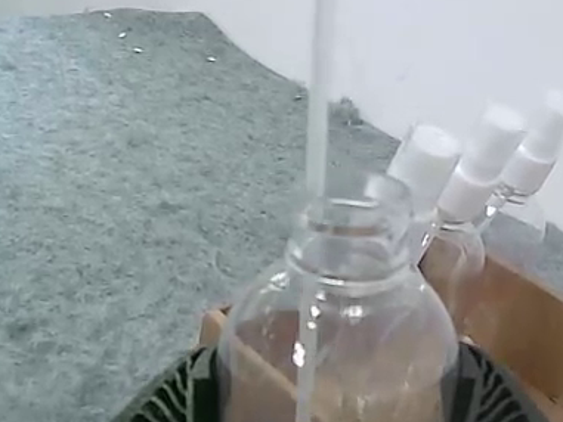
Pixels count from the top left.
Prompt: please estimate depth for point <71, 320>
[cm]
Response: Estimated at 32.2 cm.

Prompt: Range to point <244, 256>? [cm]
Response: It's 38.6 cm away.

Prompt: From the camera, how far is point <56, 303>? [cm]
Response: Depth: 33.1 cm.

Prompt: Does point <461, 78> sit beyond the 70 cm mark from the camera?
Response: no

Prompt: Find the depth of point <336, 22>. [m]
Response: Looks like 0.606 m.

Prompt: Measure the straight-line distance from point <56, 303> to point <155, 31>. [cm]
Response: roughly 43.2 cm

